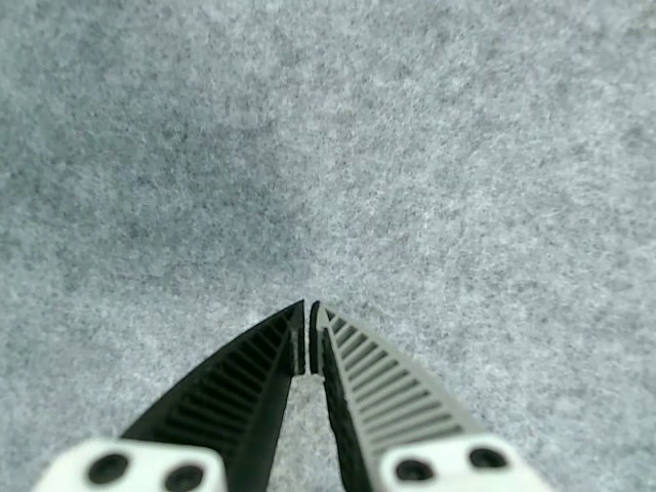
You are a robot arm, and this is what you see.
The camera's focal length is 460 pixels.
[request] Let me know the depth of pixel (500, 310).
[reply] 0.141m
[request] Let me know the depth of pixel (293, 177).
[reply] 0.139m
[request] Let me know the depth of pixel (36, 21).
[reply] 0.138m
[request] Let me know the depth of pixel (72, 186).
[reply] 0.140m
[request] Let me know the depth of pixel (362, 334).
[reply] 0.110m
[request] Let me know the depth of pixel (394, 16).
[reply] 0.136m
